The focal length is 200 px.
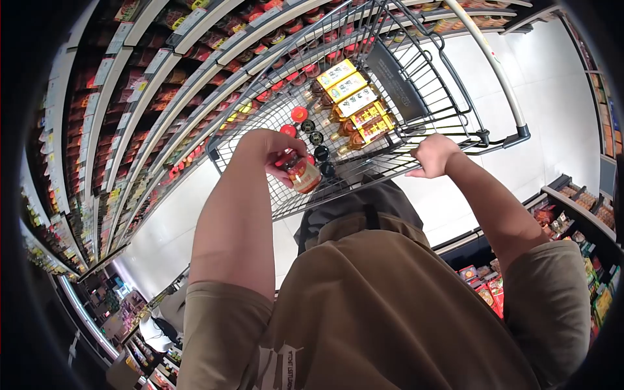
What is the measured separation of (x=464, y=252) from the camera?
1.14 m

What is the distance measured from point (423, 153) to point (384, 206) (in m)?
0.20

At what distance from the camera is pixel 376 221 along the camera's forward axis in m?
0.51

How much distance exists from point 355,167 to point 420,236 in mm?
393

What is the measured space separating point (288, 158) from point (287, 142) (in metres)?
0.04

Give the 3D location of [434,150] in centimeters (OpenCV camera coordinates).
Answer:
(24.0, -10.3, 38.4)

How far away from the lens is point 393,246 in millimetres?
333

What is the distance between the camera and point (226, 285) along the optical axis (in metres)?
0.16

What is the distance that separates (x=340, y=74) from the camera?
25.43 inches

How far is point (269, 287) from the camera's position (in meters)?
0.20

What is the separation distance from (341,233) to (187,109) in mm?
899

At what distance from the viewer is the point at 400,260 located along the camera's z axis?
0.926ft

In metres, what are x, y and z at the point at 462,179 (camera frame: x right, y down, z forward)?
(0.249, -0.033, 0.302)

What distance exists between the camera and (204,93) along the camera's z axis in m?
0.70

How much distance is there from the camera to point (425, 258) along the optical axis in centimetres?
27.1

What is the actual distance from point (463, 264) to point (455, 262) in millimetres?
60

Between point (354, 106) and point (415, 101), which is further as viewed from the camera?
point (354, 106)

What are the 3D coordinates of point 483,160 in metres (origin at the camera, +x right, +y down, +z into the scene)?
(1.151, -0.268, 1.104)

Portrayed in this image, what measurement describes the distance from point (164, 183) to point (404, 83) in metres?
1.92
